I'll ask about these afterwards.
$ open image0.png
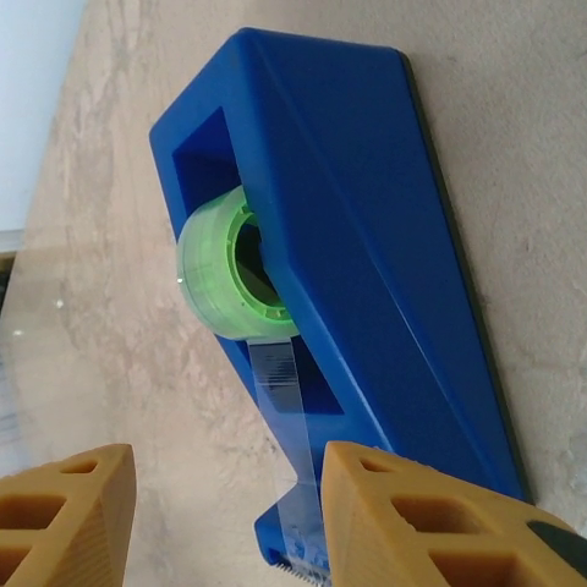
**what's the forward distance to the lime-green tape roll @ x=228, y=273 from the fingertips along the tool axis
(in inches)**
Roughly 1.5 in.

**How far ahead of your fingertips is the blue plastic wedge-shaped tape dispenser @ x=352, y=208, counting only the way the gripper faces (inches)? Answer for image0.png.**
Roughly 2.0 in.

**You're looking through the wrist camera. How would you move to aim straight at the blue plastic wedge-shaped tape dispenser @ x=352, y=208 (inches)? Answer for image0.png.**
Right: 1.2 in and up: 1.4 in.

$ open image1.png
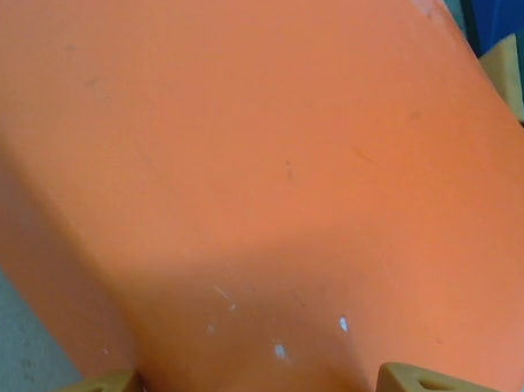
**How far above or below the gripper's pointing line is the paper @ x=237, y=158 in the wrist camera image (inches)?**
Up: 1.7 in.

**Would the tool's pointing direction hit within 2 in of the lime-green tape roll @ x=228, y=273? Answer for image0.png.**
Yes.

